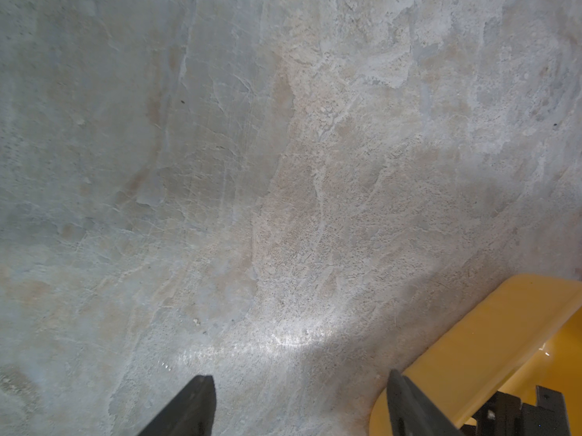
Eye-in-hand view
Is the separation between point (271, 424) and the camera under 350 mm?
Yep.

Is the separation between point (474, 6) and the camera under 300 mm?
Yep.

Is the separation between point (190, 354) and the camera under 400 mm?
Yep.

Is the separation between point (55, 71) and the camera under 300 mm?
Yep.

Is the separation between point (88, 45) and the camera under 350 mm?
Yep.

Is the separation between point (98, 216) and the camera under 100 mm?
Nope.

